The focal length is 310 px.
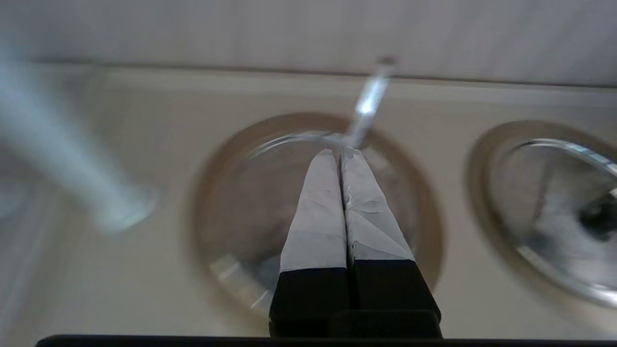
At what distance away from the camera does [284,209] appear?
380 millimetres

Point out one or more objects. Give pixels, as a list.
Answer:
- lid (250, 207)
- ladle handle (368, 101)

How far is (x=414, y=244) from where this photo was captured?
36.4 centimetres

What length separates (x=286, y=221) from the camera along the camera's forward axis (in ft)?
1.22
